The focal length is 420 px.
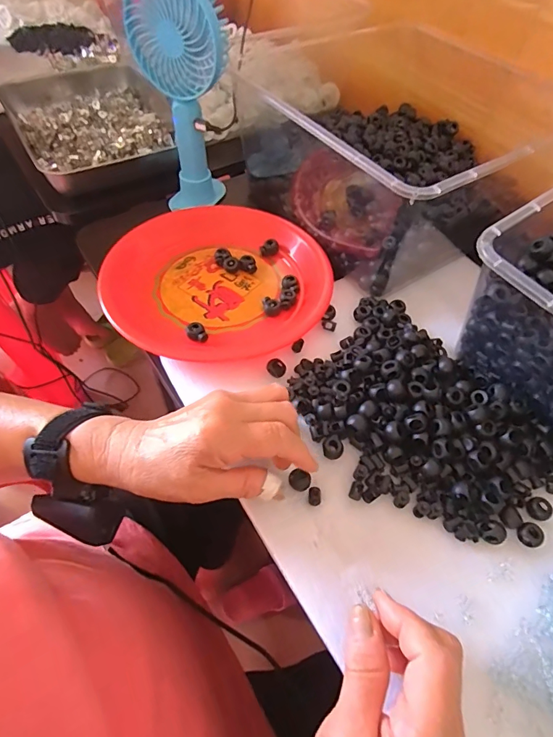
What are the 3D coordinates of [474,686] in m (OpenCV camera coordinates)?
(0.126, 0.202, 0.267)

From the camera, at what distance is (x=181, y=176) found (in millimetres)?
514

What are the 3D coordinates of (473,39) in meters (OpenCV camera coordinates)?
(0.244, -0.406, 0.520)

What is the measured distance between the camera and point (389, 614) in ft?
0.791

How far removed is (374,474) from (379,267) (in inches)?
8.40

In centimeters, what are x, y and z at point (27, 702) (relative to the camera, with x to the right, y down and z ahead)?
(-11.9, 15.9, 20.1)

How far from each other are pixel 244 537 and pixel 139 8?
37.85 inches

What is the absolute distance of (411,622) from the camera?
0.758ft

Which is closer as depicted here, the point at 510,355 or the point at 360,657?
the point at 360,657

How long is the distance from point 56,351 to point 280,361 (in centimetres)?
88.2

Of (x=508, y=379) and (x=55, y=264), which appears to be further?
(x=55, y=264)

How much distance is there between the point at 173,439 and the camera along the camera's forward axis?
278 millimetres

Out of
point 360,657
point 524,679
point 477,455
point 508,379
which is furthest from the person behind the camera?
point 508,379

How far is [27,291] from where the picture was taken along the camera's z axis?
87.9cm

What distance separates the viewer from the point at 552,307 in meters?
0.274

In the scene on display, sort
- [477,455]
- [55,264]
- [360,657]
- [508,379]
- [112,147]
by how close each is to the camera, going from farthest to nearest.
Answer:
1. [55,264]
2. [112,147]
3. [508,379]
4. [477,455]
5. [360,657]

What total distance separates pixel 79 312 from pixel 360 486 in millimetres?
1167

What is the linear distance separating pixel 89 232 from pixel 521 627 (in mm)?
554

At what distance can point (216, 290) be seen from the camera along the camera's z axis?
44.4cm

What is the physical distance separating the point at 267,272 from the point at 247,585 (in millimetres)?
766

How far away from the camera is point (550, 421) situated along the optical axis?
35.5 cm

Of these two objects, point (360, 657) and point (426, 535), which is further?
point (426, 535)

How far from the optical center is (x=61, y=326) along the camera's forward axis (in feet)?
3.582
